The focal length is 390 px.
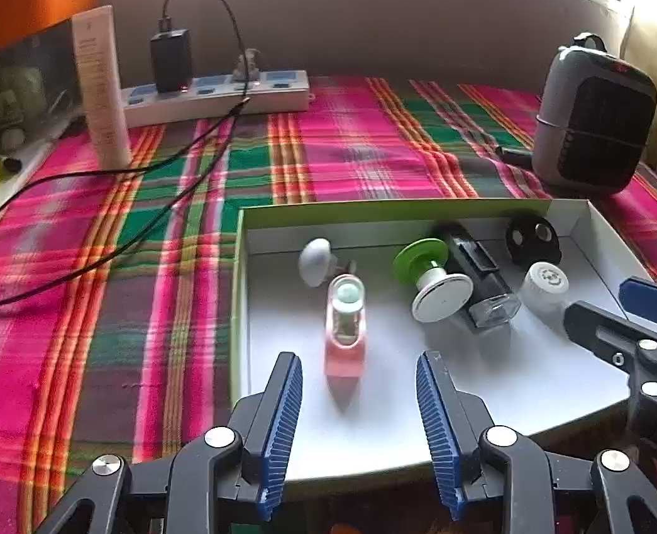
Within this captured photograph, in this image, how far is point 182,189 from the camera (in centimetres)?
28.4

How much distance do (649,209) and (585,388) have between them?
277mm

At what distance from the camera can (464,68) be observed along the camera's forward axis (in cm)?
54.8

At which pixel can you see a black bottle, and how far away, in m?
[478, 277], 0.196 m

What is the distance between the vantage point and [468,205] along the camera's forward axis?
0.227m

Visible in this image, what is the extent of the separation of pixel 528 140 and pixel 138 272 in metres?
0.410

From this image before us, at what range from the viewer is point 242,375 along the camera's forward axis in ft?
0.508

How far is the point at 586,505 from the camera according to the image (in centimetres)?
5.7

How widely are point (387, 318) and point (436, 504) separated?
0.100 m

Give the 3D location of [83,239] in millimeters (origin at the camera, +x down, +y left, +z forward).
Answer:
(-19, 178, 240)

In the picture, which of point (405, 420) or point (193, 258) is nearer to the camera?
point (405, 420)

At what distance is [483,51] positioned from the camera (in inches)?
20.86

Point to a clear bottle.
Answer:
(344, 331)

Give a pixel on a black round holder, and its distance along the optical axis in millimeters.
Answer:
(532, 239), 222 millimeters

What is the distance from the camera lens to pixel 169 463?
7.5cm

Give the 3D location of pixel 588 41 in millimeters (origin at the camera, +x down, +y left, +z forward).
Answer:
(-215, -240, 257)

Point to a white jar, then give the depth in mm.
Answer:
(546, 285), 196 mm

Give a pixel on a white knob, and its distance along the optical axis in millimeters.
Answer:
(316,261), 201 millimeters

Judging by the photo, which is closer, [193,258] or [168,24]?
[193,258]

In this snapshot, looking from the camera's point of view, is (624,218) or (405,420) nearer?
(405,420)

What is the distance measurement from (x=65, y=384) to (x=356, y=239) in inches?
7.45

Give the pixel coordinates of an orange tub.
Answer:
[10,7]

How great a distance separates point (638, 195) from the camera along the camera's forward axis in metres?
0.321
